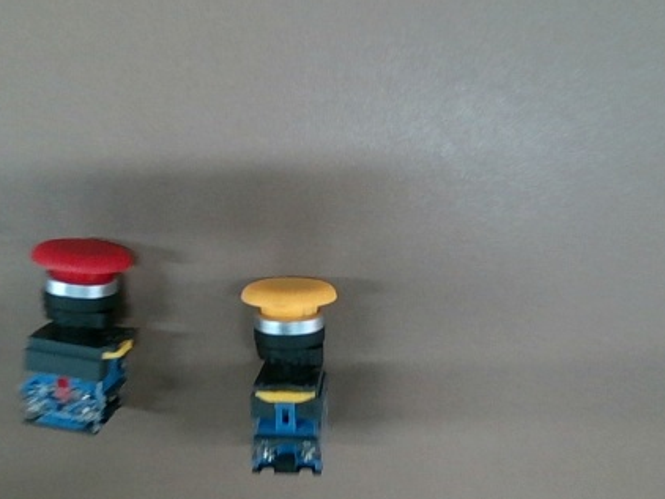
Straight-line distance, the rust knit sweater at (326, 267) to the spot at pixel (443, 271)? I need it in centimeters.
Rust knit sweater not found
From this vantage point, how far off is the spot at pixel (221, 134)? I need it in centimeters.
26
